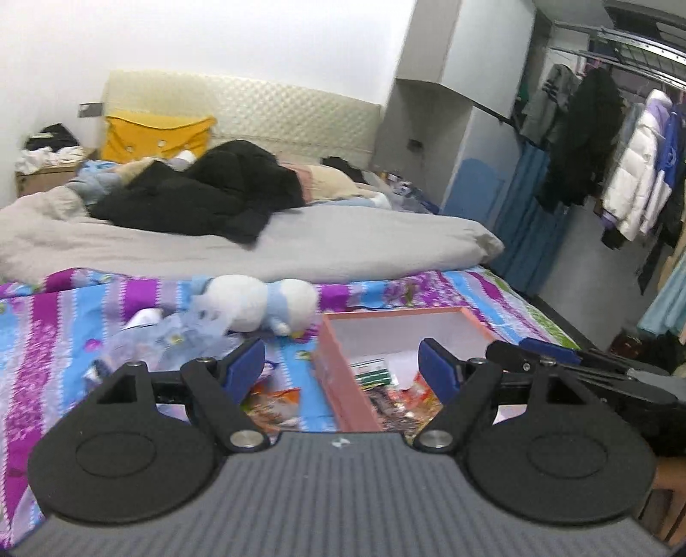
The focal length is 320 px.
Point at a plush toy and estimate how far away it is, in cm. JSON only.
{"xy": [241, 304], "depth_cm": 56.5}
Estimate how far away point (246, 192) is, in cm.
98.3
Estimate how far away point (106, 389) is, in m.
0.07
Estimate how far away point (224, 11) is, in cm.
138.1
